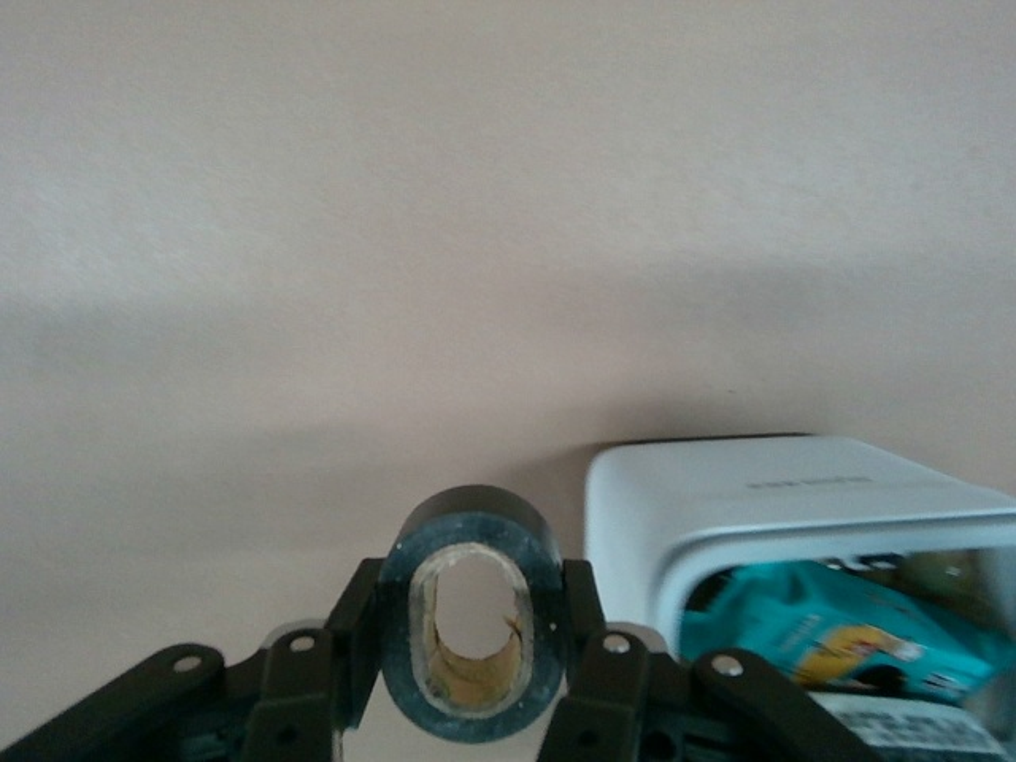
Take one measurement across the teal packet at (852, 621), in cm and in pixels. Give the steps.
Actual size ≈ 3.8 cm
Opposite edges: (838, 686), (863, 579)
Size in the image = √((863 - 838)² + (686 - 579)²) = 110 px
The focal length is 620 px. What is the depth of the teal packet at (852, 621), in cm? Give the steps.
Distance = focal length · actual size / size in the image = 620 · 3.8 / 110 = 21.4 cm
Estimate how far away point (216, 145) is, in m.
0.257
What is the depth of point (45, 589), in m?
0.289
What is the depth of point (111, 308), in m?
0.267
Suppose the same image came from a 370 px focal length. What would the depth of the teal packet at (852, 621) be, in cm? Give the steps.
Distance = focal length · actual size / size in the image = 370 · 3.8 / 110 = 12.8 cm
